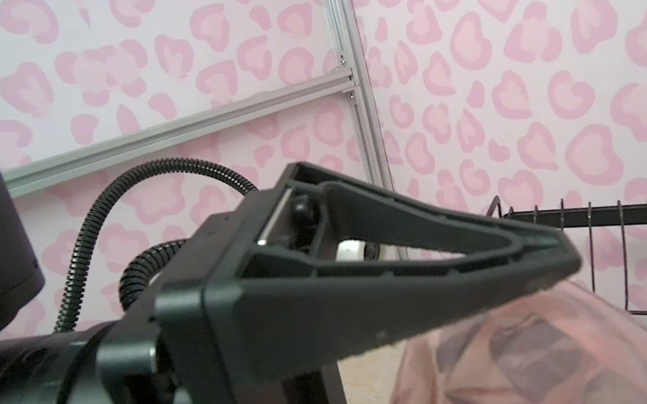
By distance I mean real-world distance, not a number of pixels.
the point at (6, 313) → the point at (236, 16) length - 64.7 centimetres
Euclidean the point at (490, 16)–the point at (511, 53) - 5.5 centimetres
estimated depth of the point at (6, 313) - 13.5 centimetres
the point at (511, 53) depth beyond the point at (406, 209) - 44.4 centimetres
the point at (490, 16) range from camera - 57.1 centimetres
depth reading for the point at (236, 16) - 70.8 centimetres
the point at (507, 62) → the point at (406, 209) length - 53.6 centimetres
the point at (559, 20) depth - 50.2 centimetres
